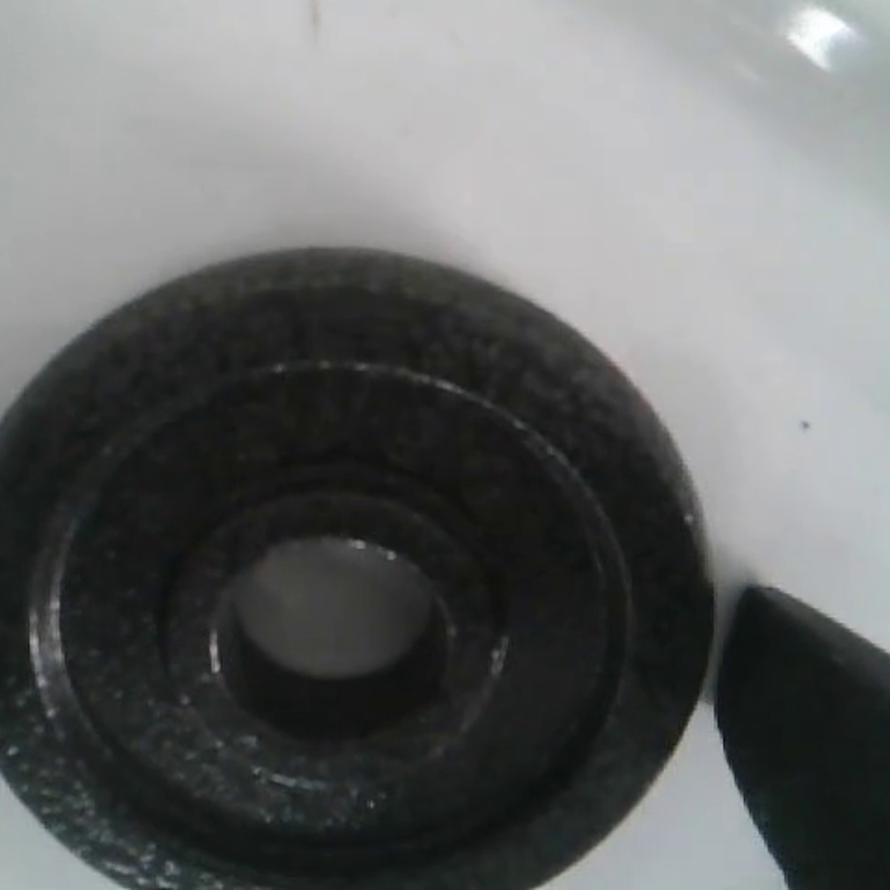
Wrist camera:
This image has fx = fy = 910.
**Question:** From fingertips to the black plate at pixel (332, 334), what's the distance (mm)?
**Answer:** That's about 48 mm.

